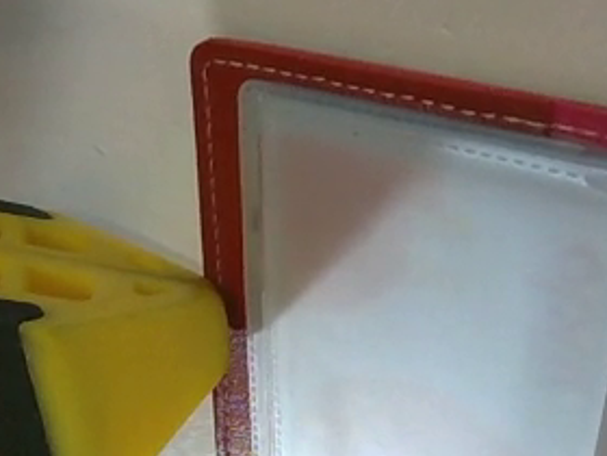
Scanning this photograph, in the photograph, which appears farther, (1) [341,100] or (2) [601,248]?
(1) [341,100]

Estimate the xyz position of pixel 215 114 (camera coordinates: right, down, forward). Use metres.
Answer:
(-0.014, -0.018, 0.137)

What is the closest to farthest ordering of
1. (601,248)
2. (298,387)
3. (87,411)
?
(601,248) → (87,411) → (298,387)

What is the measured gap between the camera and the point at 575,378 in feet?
0.33

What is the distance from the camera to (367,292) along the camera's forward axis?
122 mm

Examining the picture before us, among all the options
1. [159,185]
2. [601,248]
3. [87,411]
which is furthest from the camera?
[159,185]

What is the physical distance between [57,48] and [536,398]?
0.376 feet

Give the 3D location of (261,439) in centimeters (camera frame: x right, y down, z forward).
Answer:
(-0.8, 3.8, 15.2)

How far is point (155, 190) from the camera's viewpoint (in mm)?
161

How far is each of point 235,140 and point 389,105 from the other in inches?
1.14

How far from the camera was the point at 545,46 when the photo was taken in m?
0.10

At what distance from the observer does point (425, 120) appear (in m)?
0.11

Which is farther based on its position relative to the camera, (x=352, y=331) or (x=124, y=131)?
(x=124, y=131)

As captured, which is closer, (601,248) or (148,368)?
(601,248)

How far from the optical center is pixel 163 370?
0.13 m

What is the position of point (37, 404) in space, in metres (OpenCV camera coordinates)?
(-0.036, 0.024, 0.114)

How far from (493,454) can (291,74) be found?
0.06 metres

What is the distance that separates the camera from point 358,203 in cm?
11.8

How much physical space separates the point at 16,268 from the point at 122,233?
47mm

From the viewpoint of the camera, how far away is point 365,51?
119 millimetres

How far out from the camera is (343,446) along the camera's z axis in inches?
5.37

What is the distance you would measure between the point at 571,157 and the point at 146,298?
66 mm
